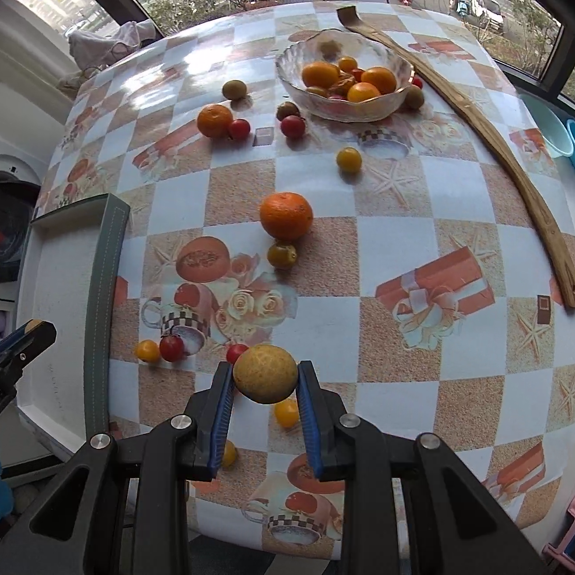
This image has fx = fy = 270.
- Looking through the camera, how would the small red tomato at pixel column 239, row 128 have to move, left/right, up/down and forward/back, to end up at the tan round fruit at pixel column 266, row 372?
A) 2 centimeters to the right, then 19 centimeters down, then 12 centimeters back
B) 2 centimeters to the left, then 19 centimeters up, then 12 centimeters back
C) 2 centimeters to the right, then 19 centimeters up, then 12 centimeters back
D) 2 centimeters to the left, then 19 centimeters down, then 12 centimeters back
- A)
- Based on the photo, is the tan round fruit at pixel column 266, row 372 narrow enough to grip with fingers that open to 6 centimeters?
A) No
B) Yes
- B)
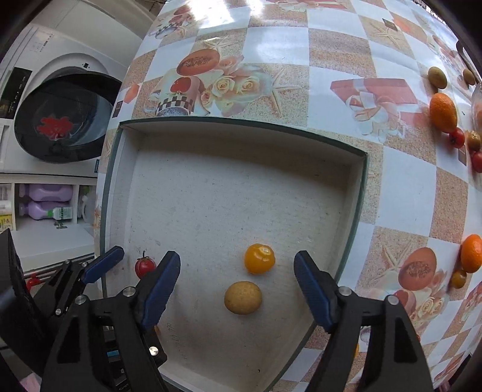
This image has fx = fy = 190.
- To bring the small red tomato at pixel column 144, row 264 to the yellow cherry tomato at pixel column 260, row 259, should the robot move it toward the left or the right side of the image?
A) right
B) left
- A)
